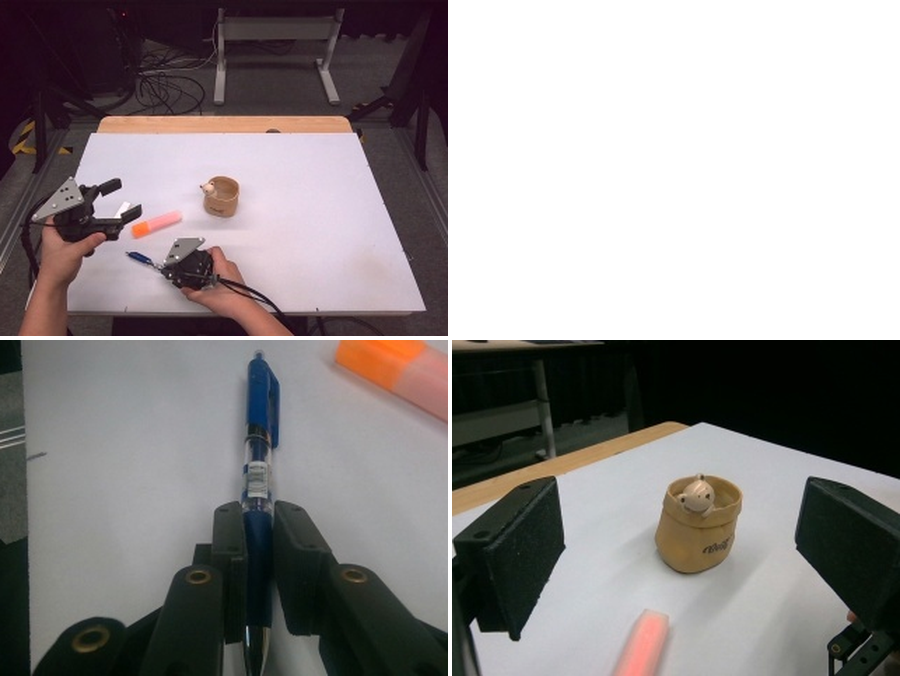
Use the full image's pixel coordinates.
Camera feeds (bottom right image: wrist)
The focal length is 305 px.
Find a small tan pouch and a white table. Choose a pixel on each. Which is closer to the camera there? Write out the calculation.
Small tan pouch: pixel (699, 525), depth ~ 28.3 cm
White table: pixel (795, 472), depth ~ 53.6 cm
Compare the depths: 28.3 < 53.6
Answer: small tan pouch
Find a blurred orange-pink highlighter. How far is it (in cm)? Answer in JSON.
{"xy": [642, 645], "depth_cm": 23.2}
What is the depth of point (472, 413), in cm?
158.6
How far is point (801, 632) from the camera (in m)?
0.266
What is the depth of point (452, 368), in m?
1.720
